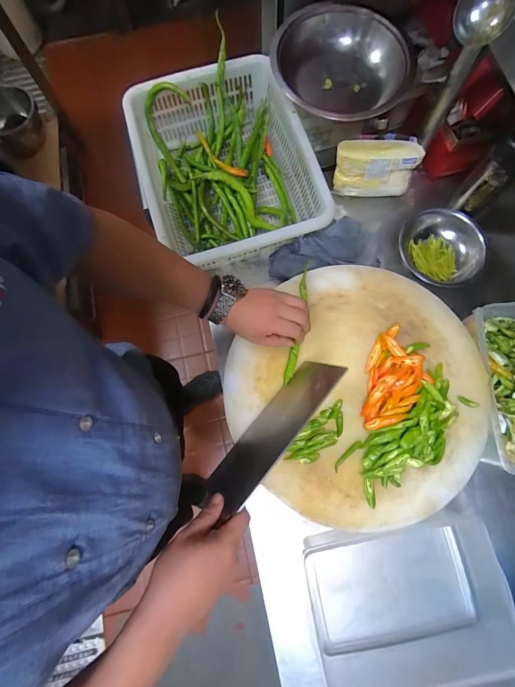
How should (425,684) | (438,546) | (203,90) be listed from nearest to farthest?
(425,684) < (438,546) < (203,90)

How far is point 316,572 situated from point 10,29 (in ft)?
5.908

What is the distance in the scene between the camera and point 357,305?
20.75 inches

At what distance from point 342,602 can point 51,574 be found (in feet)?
1.591

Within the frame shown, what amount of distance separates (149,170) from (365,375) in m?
0.585

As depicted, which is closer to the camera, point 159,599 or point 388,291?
point 159,599

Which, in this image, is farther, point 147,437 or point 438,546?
point 438,546

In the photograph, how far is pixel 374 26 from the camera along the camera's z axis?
0.519 meters

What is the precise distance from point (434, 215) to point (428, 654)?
725 millimetres

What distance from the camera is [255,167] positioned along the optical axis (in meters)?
0.669

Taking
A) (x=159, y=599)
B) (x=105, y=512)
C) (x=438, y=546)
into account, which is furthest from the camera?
(x=438, y=546)

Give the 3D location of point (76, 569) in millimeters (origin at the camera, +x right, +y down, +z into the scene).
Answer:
(-133, 165, 231)

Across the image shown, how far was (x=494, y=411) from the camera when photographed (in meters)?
0.499

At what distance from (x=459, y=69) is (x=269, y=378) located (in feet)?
1.787

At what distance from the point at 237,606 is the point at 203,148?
1.459 m

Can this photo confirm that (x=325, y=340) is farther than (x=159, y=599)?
Yes

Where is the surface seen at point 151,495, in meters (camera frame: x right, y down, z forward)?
(-0.110, 0.156, 0.326)

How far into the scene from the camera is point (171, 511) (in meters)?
0.378

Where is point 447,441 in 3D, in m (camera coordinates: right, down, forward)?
(0.290, 0.150, 0.482)

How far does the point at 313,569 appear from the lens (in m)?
0.530

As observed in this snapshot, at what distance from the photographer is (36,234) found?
11.04 inches

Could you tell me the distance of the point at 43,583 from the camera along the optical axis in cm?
20.6

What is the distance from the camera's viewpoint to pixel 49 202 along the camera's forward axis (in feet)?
1.013
